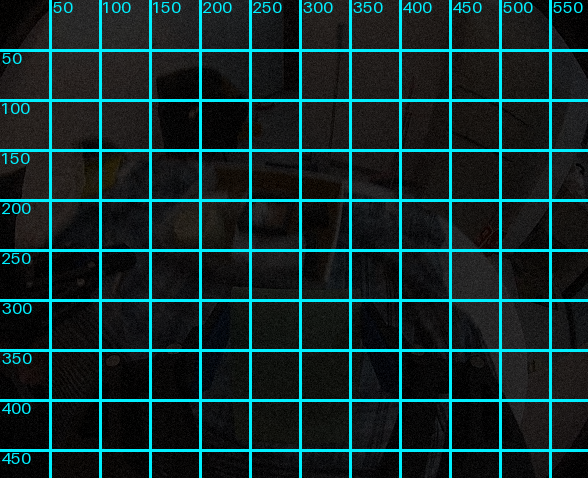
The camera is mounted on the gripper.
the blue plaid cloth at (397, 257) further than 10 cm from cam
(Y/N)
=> Y
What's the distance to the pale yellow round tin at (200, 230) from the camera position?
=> about 27.3 cm
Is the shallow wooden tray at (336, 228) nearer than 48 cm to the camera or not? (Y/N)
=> Y
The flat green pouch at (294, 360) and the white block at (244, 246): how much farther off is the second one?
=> about 18.7 cm
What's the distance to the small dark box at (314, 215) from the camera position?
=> about 31.9 cm
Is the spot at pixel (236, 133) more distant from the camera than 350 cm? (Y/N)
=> N
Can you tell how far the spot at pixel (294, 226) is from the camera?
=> about 33.9 cm
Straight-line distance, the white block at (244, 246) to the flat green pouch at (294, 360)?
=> about 20.7 cm
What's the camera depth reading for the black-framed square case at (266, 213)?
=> about 32.1 cm
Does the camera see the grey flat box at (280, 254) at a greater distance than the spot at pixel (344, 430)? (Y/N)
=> Y
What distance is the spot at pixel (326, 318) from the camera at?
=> about 11.2 cm
